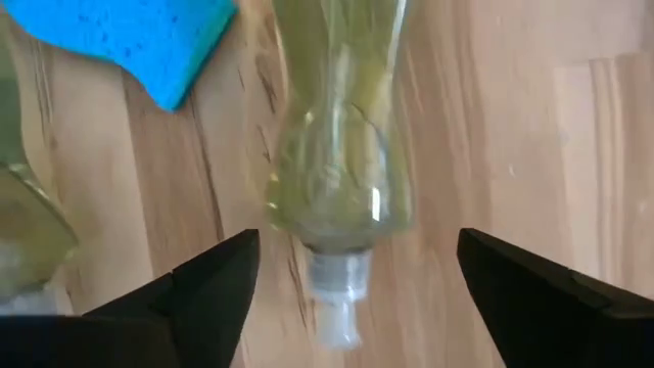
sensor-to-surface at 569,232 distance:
158 millimetres.
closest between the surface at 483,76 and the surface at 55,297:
The surface at 483,76.
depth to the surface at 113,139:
178 millimetres.
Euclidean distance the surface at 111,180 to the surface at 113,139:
22 millimetres.
